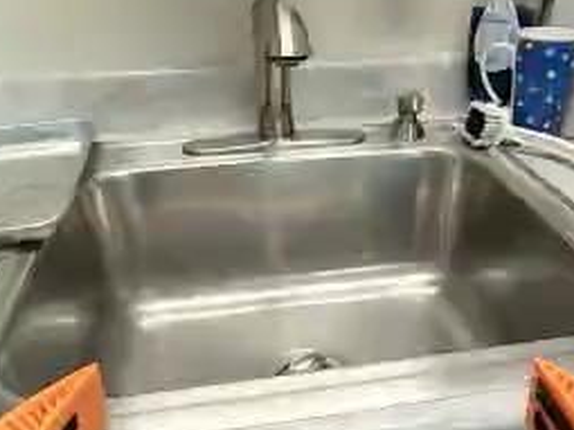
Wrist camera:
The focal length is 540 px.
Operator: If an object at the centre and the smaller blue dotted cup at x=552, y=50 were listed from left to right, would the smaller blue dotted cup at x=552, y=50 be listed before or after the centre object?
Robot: After.
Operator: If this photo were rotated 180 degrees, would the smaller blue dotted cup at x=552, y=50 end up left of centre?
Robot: Yes.
